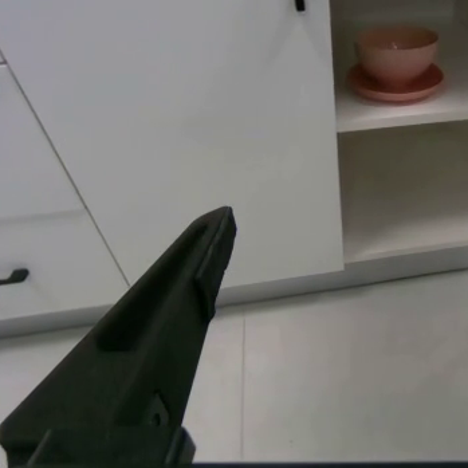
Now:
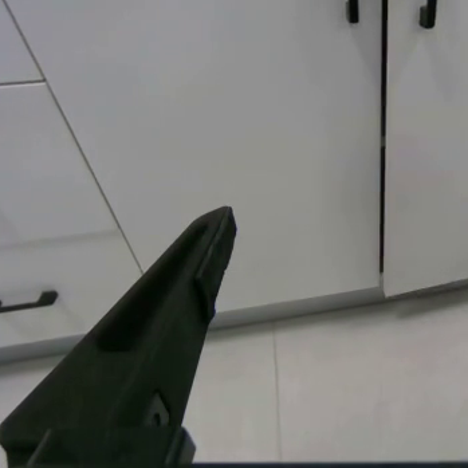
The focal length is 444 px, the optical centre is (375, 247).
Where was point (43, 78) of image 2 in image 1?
[3, 60]
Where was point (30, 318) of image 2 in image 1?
[2, 294]
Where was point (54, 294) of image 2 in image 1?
[25, 272]
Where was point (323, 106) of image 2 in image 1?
[278, 91]
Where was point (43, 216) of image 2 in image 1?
[11, 195]
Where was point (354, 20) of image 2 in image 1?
[301, 8]
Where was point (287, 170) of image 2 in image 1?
[246, 154]
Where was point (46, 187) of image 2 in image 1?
[12, 166]
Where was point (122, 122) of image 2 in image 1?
[84, 105]
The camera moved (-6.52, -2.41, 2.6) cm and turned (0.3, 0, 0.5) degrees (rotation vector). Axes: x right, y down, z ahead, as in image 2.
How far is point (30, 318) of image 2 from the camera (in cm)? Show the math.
Same point in image 1: (2, 294)
Lens distortion: too large to triangulate
Depth by eye ≈ 69.7 cm
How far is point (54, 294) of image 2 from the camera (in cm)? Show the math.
Same point in image 1: (25, 272)
Lens distortion: too large to triangulate
Depth by eye ≈ 66.8 cm
